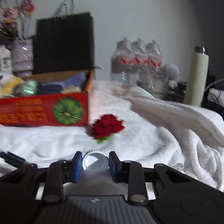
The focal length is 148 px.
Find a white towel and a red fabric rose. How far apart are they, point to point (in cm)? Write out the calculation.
White towel: at (164, 136), depth ≈ 23.6 cm
Red fabric rose: at (107, 126), depth ≈ 23.8 cm
Gap across the image ≈ 10.2 cm
Depth gap = 23.8 − 23.6 = 0.2 cm
Total distance = √(gap across the image² + depth gap²) = √(10.2² + 0.2²) = 10.2 cm
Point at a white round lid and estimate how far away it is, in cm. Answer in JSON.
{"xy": [44, 150], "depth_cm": 21.8}
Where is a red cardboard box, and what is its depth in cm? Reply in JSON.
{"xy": [29, 114], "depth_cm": 27.0}
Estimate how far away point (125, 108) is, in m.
0.338
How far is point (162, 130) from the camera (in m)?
0.253
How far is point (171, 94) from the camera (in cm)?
54.3
